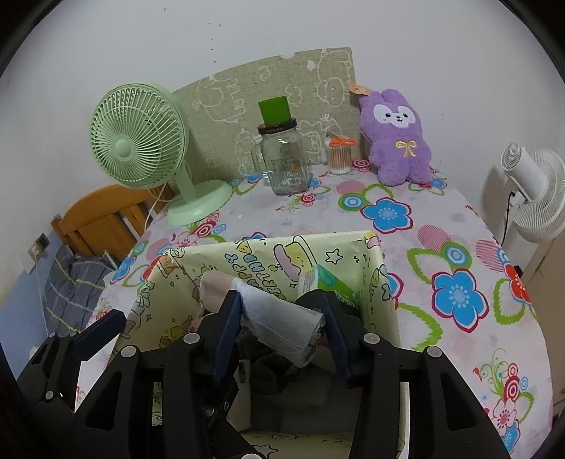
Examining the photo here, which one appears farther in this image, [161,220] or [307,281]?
[161,220]

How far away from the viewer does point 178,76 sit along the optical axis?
14.76 inches

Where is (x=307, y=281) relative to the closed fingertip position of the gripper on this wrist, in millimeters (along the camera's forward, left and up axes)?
(41, -20, 5)

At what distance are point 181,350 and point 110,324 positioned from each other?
10.6 centimetres

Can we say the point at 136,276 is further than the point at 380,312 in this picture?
Yes

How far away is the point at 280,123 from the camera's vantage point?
1.113ft

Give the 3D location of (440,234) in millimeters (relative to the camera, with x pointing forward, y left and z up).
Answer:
(253, -232, 10)

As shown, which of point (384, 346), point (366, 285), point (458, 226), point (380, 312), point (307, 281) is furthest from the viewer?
point (458, 226)

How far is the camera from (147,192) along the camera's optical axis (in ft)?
1.853

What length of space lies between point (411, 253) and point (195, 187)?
498 millimetres

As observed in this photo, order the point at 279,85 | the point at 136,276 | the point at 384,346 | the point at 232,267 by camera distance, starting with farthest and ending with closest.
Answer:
the point at 279,85 > the point at 136,276 > the point at 232,267 > the point at 384,346

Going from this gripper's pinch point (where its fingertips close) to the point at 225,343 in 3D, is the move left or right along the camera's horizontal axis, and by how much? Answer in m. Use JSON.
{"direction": "left", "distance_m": 0.023}

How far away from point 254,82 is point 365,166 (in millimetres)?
320

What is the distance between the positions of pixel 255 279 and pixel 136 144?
30.6 centimetres

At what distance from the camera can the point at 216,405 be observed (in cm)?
6.7

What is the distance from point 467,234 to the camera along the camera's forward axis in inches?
9.35

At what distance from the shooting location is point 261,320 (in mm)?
108

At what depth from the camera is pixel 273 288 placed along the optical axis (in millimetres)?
201

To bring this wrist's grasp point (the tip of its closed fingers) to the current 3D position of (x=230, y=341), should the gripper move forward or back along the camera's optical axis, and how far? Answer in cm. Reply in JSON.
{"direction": "back", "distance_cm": 4.4}

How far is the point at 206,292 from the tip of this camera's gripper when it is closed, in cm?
4.9

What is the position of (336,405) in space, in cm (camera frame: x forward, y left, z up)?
(13.9, -4.7, -13.6)

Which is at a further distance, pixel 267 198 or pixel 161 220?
pixel 161 220

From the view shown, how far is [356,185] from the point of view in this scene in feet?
1.303

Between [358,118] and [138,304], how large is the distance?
53.5 cm

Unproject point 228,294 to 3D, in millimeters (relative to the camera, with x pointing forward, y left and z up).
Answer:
(111, 28, -28)

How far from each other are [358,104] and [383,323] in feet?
1.580

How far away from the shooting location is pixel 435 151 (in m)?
0.436
